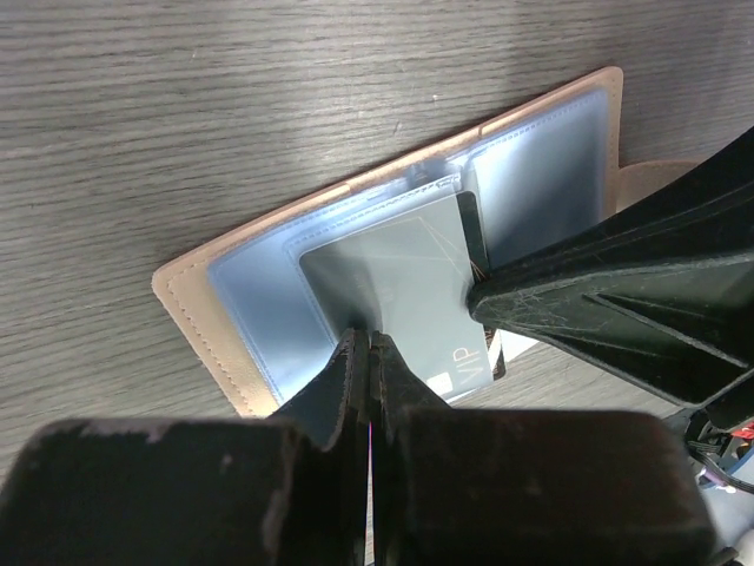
Is the target, the tan cover @ x=184, y=291, left or right of where the fingers are?
left

How far is the grey credit card @ x=396, y=277 from where the fingertips are? Give it in cm. Round it. Digits only.
2

